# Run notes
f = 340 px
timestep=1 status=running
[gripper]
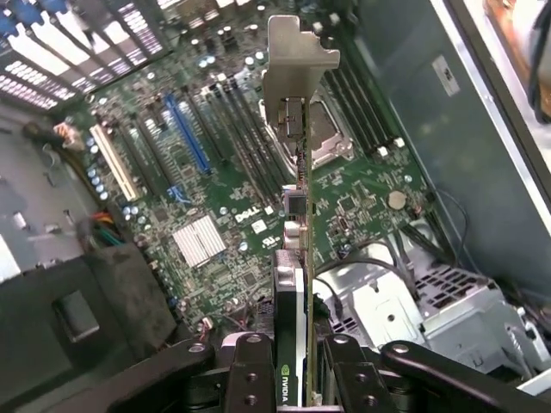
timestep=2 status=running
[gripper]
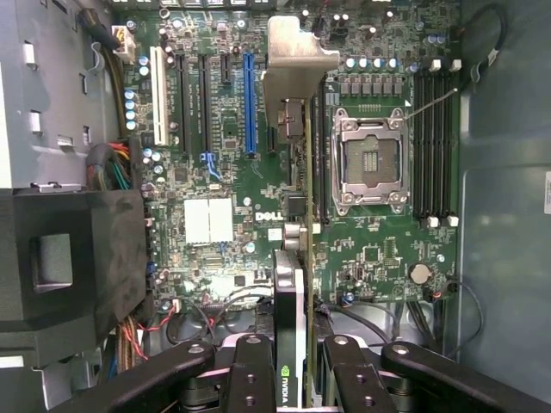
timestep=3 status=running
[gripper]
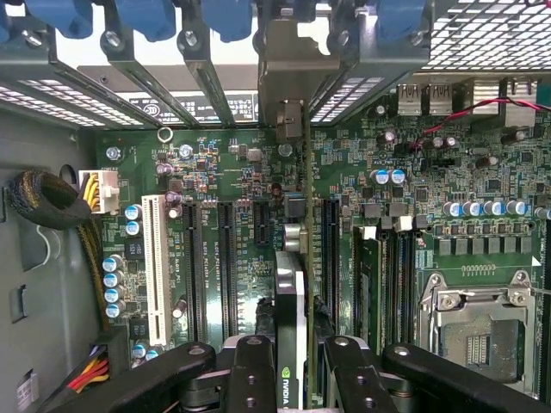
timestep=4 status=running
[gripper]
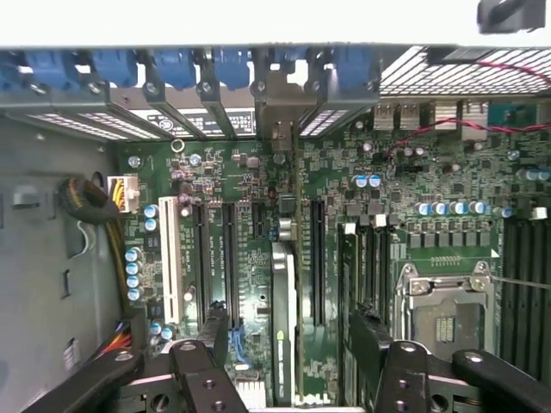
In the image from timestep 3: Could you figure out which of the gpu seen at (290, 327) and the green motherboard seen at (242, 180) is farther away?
green motherboard
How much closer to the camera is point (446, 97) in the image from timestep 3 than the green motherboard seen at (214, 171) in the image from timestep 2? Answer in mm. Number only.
136
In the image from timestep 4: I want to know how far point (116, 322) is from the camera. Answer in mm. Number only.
216
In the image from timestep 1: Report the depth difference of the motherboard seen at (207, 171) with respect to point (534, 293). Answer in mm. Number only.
76
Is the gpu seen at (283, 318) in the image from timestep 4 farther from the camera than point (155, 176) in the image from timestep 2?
no
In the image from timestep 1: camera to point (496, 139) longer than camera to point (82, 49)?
no
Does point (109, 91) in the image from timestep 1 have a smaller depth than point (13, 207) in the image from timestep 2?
no
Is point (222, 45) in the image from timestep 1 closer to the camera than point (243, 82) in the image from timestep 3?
no
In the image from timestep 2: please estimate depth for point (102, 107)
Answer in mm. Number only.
285
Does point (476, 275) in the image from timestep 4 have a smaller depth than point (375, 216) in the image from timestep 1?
yes
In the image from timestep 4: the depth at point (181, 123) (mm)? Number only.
173
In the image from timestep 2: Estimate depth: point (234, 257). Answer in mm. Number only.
331
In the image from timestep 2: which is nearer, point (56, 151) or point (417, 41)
point (56, 151)
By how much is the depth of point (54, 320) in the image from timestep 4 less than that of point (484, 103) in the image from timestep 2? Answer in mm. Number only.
133
